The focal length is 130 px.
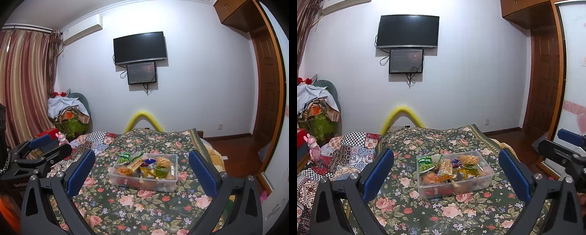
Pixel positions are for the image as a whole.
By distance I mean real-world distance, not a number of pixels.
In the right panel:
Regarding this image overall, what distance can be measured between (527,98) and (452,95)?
1.453 metres

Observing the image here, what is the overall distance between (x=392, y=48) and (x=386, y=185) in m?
1.361

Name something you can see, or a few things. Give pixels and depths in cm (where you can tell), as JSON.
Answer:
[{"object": "floral bedspread", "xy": [426, 216], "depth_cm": 27.9}, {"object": "long biscuit pack", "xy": [445, 168], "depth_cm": 36.3}, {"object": "orange bag", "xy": [430, 177], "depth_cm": 36.1}, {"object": "green pea packet", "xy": [425, 163], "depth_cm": 41.1}, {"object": "clear plastic bin", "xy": [456, 187]}]

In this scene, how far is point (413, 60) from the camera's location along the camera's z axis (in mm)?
1306

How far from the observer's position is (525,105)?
1.989 meters

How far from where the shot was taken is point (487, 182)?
380 millimetres

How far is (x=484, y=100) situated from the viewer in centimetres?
179.6

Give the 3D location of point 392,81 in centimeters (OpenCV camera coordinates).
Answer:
(-59.4, -41.9, 139.3)

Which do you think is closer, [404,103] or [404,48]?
[404,48]

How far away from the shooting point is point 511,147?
5.438 feet

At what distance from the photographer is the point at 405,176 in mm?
443

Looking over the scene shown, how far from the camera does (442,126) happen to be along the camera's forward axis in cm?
175.1

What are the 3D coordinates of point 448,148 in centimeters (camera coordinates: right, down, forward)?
(3.6, 16.0, 65.5)

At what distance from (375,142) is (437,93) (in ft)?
3.198

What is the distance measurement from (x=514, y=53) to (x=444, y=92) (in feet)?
4.505

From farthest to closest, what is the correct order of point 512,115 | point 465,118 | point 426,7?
point 512,115
point 465,118
point 426,7

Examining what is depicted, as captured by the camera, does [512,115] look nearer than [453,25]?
No

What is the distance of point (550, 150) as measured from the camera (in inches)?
3.59
